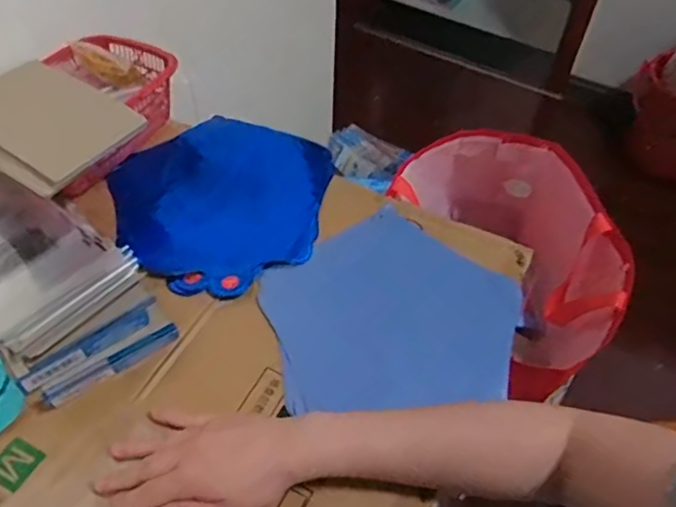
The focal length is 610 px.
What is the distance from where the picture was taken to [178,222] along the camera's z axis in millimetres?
633

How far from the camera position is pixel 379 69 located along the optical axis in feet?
6.66

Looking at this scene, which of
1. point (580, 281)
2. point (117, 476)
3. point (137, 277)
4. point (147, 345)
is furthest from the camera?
point (580, 281)

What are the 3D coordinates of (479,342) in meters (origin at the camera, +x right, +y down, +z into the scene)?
(0.147, 0.093, 0.632)

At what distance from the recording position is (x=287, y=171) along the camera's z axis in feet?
2.32

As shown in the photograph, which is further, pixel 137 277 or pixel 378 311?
pixel 378 311

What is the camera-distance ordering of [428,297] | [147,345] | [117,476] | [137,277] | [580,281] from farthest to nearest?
[580,281], [428,297], [137,277], [147,345], [117,476]

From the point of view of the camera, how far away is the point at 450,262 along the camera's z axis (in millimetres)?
617

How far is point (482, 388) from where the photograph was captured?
0.64m

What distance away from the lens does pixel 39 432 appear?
1.557 ft

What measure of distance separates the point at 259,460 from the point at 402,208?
1.057ft

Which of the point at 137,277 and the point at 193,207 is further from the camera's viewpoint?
the point at 193,207

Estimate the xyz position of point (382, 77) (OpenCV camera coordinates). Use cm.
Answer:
(15.1, -60.5, 207.7)

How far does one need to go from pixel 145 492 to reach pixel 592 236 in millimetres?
596

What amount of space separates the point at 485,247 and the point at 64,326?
1.363 ft

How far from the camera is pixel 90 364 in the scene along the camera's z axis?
501mm

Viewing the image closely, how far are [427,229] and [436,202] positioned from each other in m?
0.34

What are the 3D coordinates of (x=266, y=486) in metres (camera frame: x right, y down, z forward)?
(-0.050, 0.163, 0.423)

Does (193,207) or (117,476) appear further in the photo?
(193,207)

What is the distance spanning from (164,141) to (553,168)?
0.53 metres

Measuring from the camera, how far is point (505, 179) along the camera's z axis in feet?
2.95

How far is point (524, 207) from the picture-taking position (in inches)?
36.53

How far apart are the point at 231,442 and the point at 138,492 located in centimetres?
7.6
